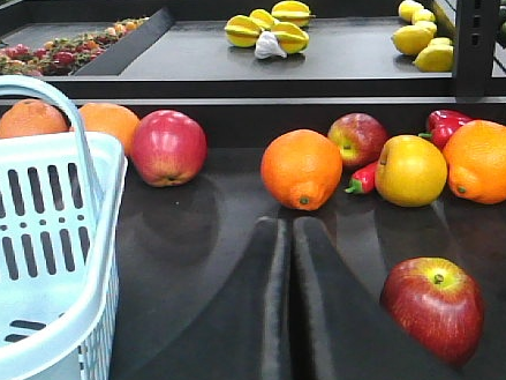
sideways move to the apple (mm; use signs: + is right):
102
sideways move to the basket (mm; use signs: + is right):
-135
Tool tip up/down in camera frame to the apple:
down
